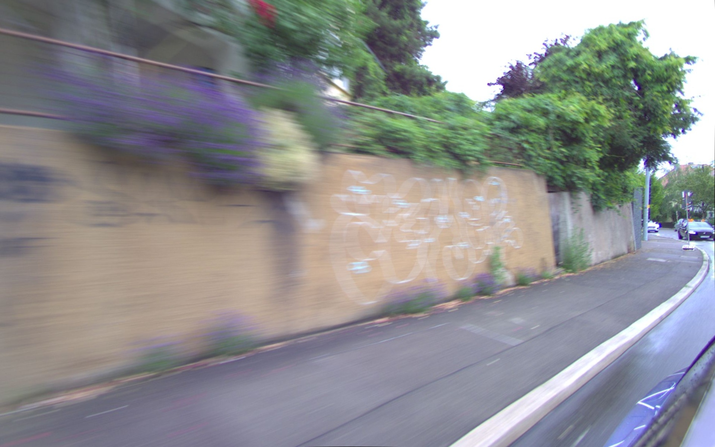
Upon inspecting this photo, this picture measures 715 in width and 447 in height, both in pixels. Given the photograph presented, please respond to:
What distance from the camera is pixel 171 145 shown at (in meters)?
3.38

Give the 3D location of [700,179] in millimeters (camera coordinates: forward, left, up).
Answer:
(50094, -47121, 5162)

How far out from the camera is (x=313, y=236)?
4413 mm

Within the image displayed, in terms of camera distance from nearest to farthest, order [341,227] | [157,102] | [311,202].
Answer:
[157,102] < [311,202] < [341,227]

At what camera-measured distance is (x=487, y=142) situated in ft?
26.0

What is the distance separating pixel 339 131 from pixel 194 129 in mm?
1767

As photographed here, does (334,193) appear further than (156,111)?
Yes

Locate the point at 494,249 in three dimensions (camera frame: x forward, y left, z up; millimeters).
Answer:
(7071, -2711, -548)

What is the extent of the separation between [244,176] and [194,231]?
69 centimetres

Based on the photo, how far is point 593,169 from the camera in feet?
31.4

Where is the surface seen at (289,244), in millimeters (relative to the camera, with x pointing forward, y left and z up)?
(4202, 718, -279)

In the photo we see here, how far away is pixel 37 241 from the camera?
2773 mm

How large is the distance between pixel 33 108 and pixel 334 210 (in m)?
2.96

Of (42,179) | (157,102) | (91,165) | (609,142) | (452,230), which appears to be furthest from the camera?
(609,142)

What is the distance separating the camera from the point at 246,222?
12.7 ft

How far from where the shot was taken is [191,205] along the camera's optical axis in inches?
139

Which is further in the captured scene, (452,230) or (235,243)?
(452,230)

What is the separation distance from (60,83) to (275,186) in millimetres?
1975

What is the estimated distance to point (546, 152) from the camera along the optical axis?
29.5ft

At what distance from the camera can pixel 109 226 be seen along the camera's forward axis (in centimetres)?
307

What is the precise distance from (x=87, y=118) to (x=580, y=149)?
10298 millimetres

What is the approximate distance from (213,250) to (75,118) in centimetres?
153

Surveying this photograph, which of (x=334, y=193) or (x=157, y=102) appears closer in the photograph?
(x=157, y=102)
